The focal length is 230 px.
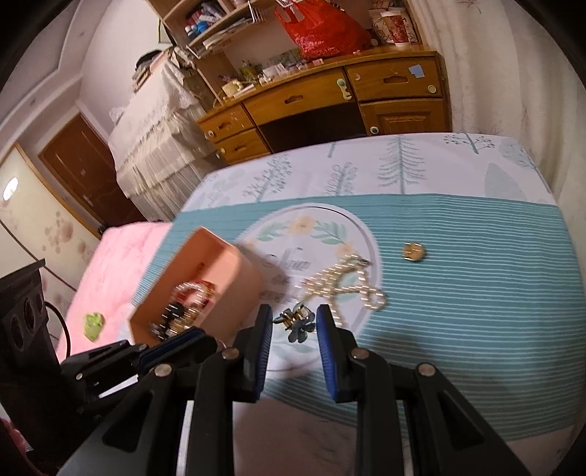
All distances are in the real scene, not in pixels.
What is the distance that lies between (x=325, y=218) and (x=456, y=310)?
0.17m

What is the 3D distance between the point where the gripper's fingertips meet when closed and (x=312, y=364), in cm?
6.7

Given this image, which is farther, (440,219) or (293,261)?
(293,261)

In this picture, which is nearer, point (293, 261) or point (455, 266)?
point (455, 266)

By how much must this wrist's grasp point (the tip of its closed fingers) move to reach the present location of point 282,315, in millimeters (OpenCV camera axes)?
(-8, 3, 5)

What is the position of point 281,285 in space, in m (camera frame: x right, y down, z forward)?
(-0.012, 0.033, 0.225)

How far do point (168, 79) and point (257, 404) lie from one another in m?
1.53

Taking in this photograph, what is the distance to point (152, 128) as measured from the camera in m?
1.10

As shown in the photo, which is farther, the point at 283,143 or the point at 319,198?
the point at 283,143

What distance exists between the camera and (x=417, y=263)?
174 millimetres

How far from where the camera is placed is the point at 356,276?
0.19m

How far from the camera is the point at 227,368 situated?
6.9 centimetres

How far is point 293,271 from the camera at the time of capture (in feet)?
0.75

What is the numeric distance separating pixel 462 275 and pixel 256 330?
16.7 centimetres

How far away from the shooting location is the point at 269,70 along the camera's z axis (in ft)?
2.78

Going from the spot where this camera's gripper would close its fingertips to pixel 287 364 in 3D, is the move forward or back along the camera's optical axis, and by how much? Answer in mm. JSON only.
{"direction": "forward", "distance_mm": 45}

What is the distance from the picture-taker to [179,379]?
0.07 meters

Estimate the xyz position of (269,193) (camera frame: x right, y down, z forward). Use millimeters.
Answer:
(-37, -90, 333)

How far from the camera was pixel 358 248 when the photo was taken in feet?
0.69

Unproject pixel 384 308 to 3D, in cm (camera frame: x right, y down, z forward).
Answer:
(7.3, 4.5, 16.7)

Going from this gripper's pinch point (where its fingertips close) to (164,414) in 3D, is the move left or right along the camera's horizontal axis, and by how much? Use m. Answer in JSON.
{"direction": "left", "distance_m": 0.040}

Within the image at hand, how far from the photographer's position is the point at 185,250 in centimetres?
27.7

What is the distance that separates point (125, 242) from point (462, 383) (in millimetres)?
1351

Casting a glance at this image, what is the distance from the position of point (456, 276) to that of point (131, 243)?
1205 millimetres

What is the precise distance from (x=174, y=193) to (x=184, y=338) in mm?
1652

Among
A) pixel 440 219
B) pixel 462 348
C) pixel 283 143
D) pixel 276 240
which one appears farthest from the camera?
pixel 283 143

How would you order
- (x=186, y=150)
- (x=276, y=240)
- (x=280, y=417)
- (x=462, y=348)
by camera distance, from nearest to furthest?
(x=462, y=348) → (x=280, y=417) → (x=276, y=240) → (x=186, y=150)
